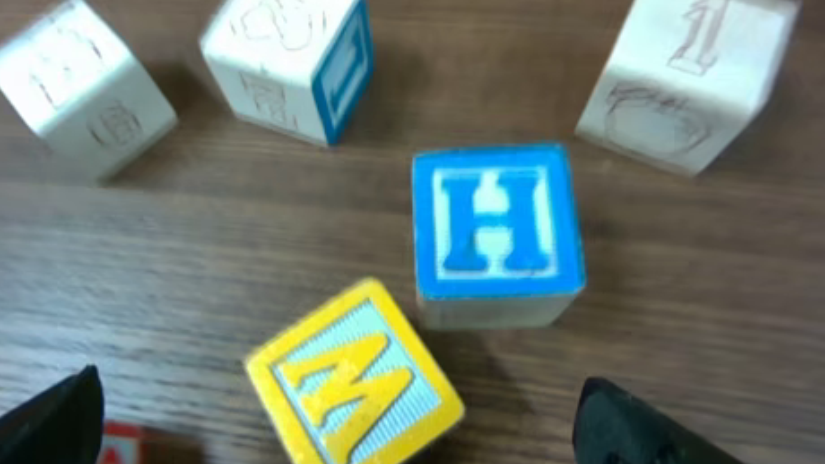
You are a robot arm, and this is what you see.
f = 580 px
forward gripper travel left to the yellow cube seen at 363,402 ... 11 millimetres.
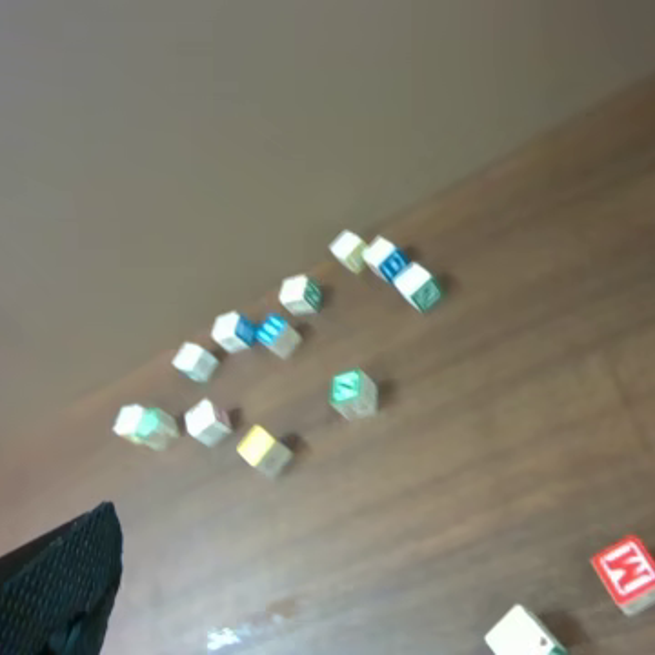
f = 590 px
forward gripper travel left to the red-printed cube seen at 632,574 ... 178 millimetres.
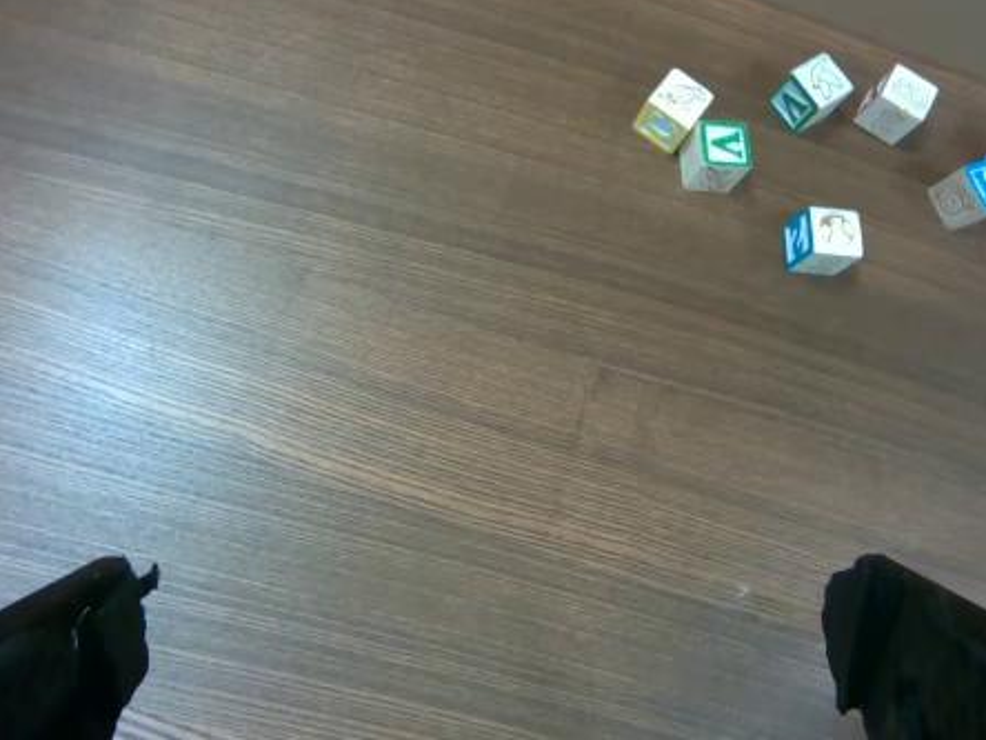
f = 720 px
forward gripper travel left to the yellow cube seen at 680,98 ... 372 millimetres.
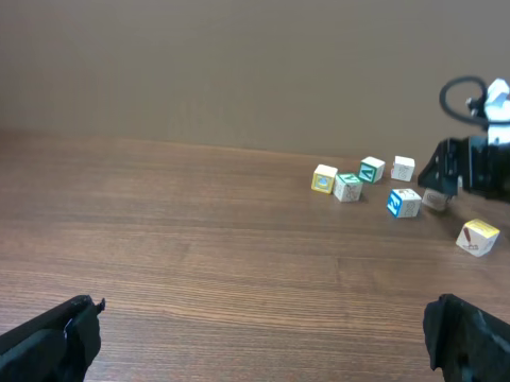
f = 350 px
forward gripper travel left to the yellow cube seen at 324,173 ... 400 millimetres.
